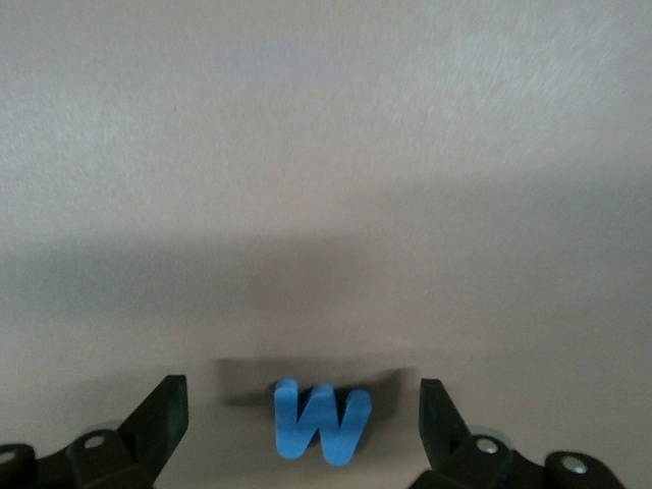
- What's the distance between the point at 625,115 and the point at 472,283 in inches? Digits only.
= 3.1
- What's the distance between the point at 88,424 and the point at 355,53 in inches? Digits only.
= 7.0
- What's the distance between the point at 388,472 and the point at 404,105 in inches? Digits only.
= 5.7
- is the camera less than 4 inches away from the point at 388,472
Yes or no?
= no
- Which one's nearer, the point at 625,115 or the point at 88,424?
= point at 625,115
